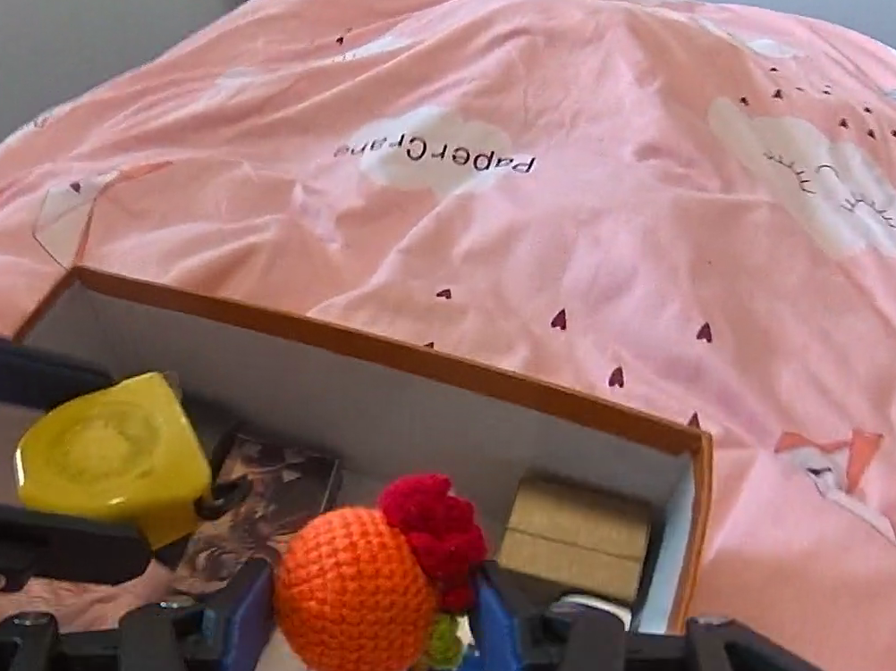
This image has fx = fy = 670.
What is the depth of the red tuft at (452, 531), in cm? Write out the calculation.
Real span ≈ 1.4 cm
Opposite edges: (415, 555), (474, 518)
Apparent span = √((474 − 415)² + (555 − 518)²) = 70 px
Distance from the camera = focal length × real span / apparent span = 670 × 1.4 / 70 = 13.4 cm
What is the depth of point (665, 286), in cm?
37.9
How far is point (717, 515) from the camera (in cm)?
28.1
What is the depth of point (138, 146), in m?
0.54
